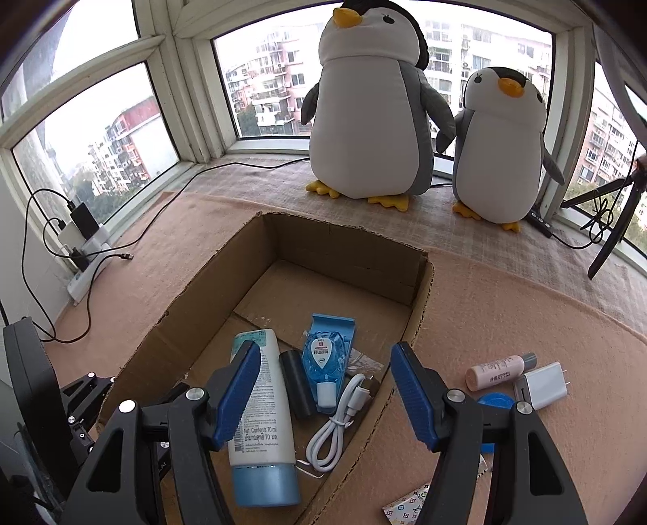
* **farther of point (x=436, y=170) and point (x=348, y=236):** point (x=436, y=170)
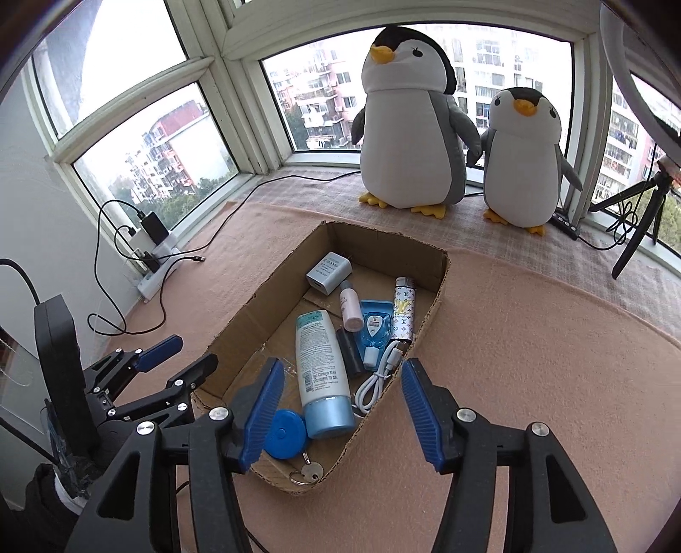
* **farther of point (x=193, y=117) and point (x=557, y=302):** point (x=193, y=117)
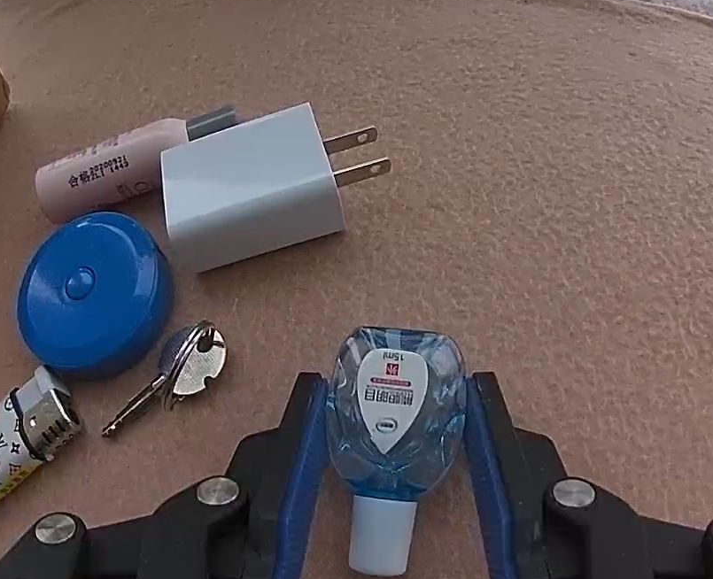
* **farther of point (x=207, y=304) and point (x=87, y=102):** point (x=87, y=102)
